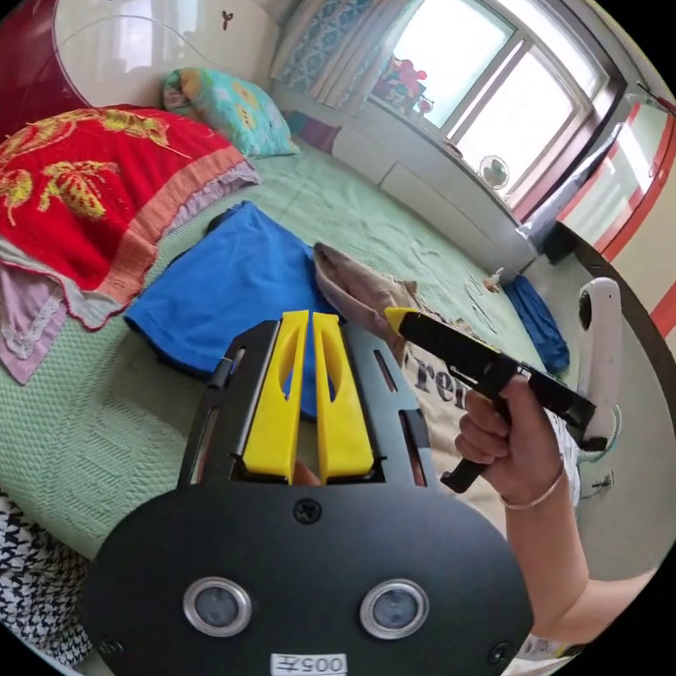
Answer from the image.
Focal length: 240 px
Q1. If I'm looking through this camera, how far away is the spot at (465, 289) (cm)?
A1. 146.7

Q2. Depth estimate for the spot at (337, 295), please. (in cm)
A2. 51.9

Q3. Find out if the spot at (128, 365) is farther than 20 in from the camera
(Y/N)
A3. N

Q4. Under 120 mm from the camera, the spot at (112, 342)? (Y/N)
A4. N

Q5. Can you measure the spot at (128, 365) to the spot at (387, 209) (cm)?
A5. 174.0

